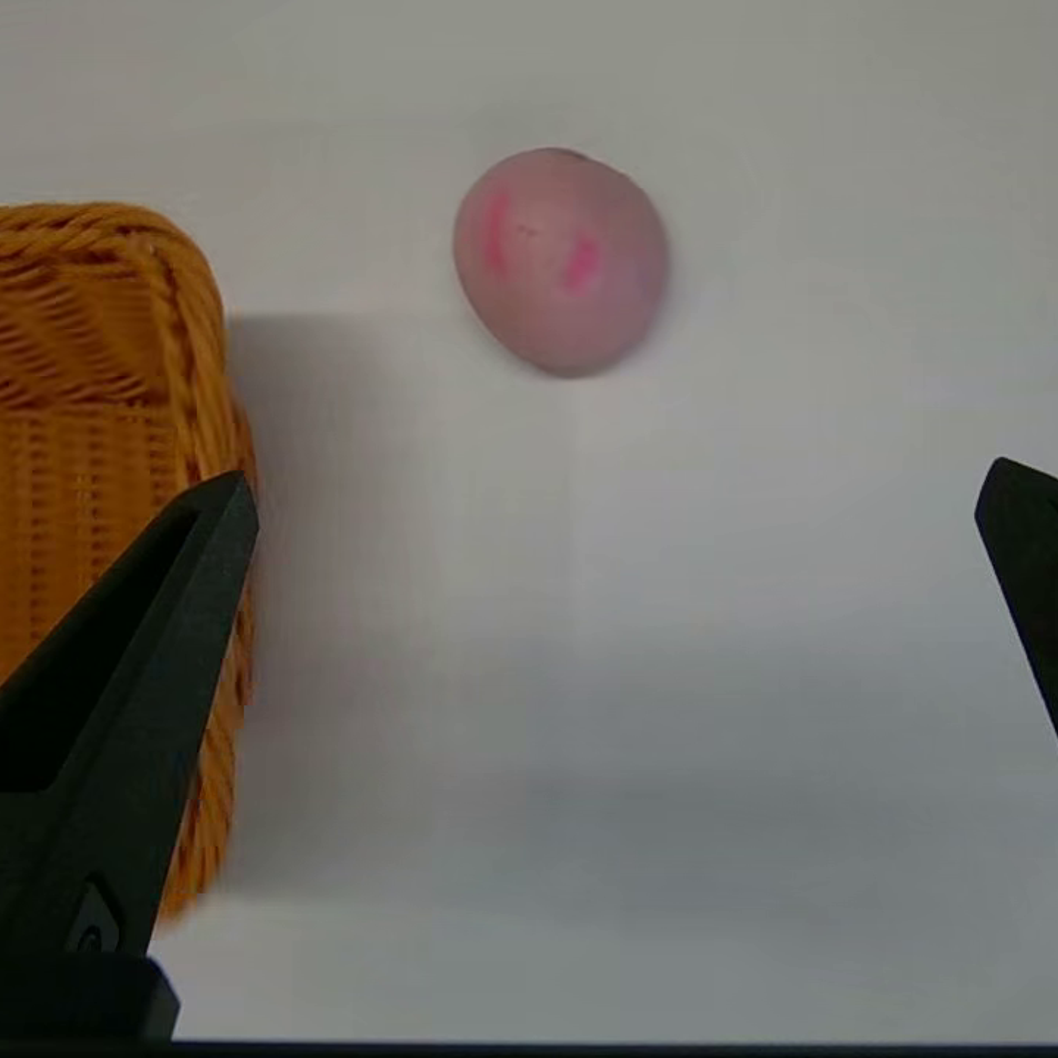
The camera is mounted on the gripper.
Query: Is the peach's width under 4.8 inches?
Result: yep
